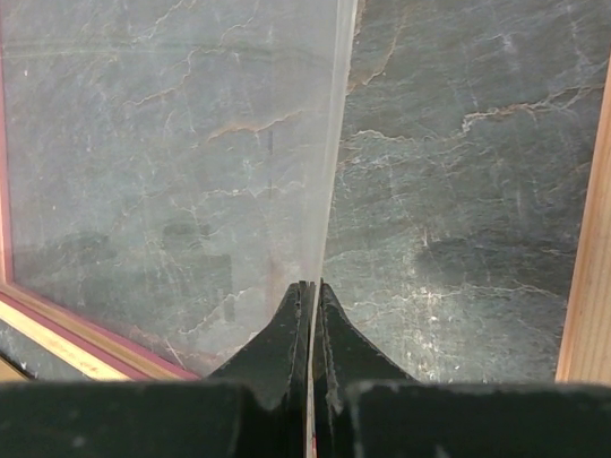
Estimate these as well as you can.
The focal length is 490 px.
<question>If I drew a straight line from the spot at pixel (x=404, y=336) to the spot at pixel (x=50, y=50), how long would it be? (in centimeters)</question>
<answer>around 29.1 centimetres</answer>
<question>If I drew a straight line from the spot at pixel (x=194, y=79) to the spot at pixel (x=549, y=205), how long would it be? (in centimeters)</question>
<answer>around 16.9 centimetres</answer>
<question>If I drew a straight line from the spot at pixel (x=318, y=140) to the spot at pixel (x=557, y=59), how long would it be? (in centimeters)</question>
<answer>around 8.8 centimetres</answer>
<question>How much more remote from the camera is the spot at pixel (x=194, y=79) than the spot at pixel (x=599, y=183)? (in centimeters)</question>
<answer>around 10.4 centimetres</answer>
